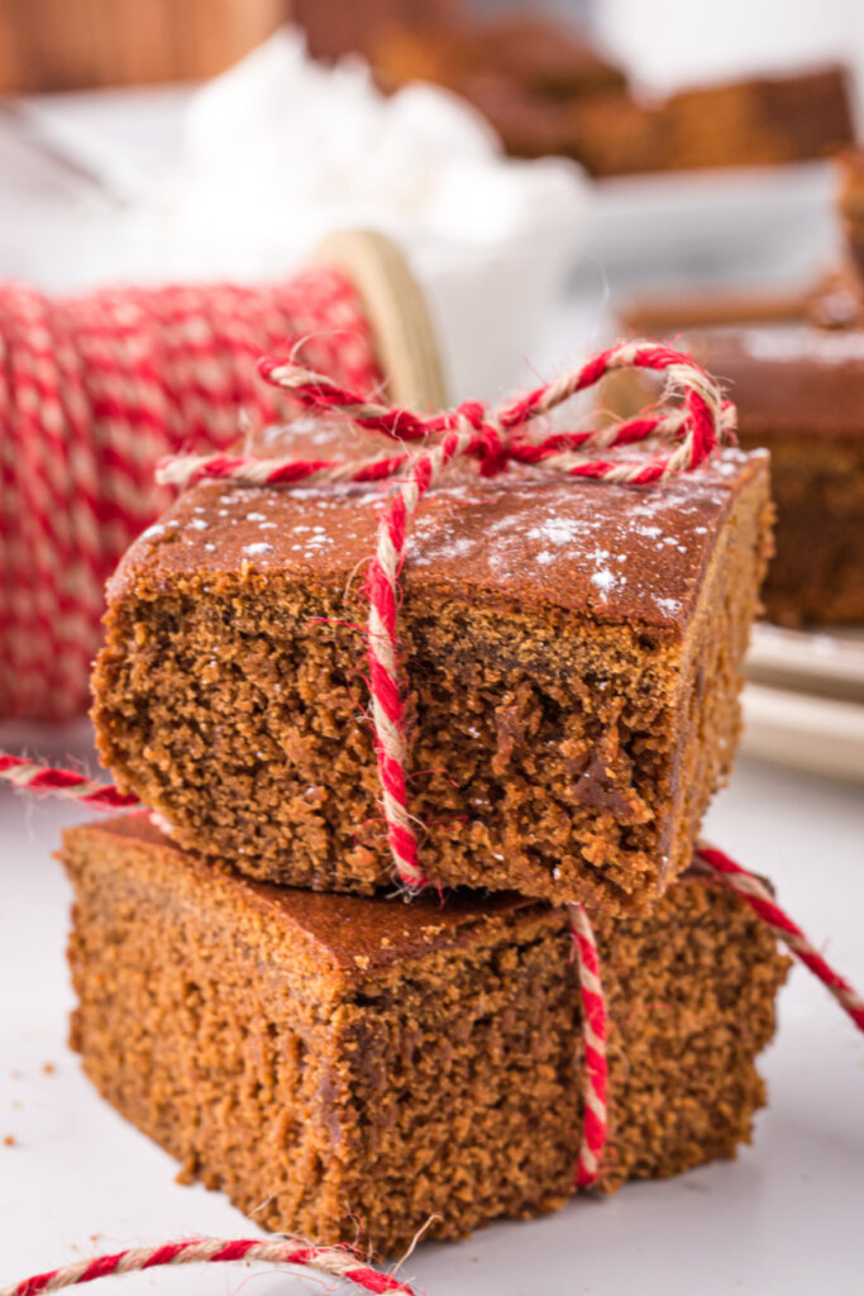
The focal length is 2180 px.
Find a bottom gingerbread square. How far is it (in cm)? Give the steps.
Position in the image: (404, 1038)
Opposite edges: (77, 1008), (757, 1075)
Size in the image = sqrt((757 - 77)**2 + (1075 - 1008)**2) = 683 px
Physical size ~ 6.7 cm
Depth = focal length * physical size / size in the image = 2180 * 6.7 / 683 = 21.4 cm
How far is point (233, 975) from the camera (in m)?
0.215
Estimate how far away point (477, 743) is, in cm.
20.3
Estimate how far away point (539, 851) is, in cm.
20.3
